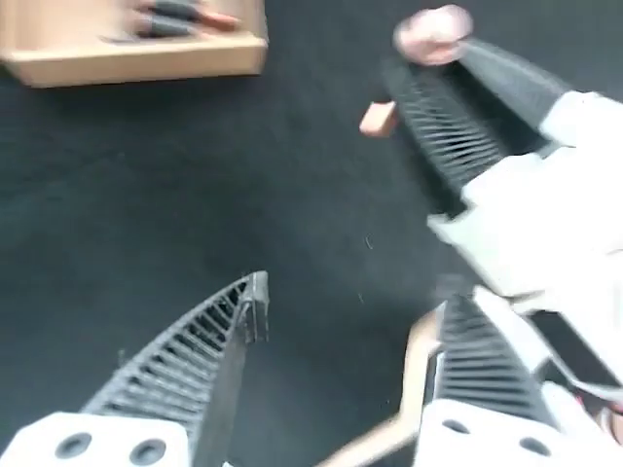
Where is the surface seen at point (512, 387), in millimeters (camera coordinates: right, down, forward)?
(41, 32, 87)

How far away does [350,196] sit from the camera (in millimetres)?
343

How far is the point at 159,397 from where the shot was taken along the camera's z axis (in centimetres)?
8.3

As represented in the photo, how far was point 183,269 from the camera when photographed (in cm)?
30.8

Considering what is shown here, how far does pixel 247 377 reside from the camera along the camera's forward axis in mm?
302

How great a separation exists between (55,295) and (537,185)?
0.283 meters

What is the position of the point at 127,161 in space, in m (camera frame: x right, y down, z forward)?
(-0.124, -0.046, 0.314)

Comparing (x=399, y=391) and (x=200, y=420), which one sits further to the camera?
(x=399, y=391)

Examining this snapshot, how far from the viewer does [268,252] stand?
1.056 ft

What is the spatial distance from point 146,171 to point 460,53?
222 mm

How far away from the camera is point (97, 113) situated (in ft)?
1.037

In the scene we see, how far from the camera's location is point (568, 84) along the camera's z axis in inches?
16.05

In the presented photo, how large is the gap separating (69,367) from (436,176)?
25.1 cm

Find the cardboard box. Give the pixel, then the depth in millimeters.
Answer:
(136, 60), 311 millimeters

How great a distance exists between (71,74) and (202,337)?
0.922ft

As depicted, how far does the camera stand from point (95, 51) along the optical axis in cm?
29.9

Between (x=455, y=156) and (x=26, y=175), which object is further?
(x=26, y=175)
